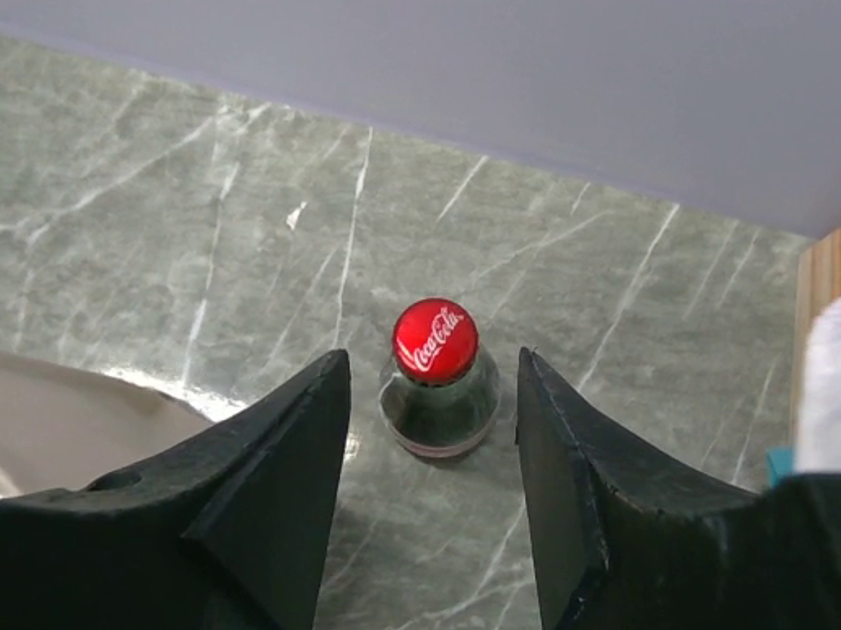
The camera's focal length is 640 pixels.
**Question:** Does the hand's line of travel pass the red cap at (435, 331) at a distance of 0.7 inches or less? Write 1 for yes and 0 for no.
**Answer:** 0

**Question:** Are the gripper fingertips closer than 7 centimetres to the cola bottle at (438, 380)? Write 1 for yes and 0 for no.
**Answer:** 1

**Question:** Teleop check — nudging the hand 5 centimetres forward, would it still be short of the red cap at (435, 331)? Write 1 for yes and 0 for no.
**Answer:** 0

